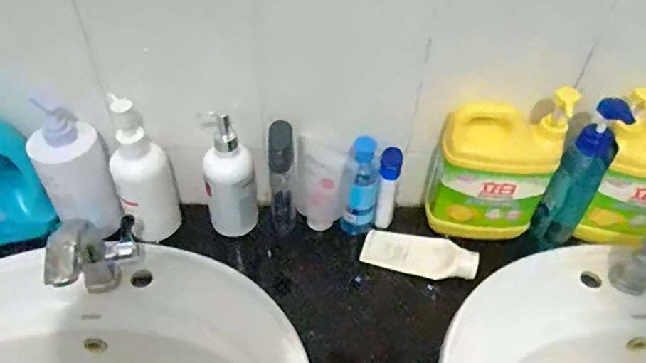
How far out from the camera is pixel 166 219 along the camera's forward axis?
761 mm

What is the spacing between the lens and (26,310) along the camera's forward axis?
669mm

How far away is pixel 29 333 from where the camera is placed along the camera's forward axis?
656 mm

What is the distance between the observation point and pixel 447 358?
0.63 meters

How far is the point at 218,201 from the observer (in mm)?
708

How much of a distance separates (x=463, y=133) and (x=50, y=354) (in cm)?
58.9

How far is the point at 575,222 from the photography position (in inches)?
27.81

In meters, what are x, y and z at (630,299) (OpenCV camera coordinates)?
(0.409, 0.156, 0.696)

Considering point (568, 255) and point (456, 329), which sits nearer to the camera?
point (456, 329)

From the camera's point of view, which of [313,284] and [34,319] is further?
[313,284]

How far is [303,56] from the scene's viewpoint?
2.241 feet

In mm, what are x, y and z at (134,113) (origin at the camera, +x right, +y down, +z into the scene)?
(-246, -89, 684)

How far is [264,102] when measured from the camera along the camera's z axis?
725 millimetres

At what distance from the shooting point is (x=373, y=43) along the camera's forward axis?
64.0 cm

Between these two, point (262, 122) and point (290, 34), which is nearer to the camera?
point (290, 34)

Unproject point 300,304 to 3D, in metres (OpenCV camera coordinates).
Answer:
(-0.033, 0.178, 0.761)

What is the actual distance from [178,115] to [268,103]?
0.417ft

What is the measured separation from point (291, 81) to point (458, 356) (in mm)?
409

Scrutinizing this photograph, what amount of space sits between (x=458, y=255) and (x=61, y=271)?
0.48m

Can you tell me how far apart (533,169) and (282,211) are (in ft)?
1.14

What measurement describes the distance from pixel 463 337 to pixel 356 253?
18.9cm
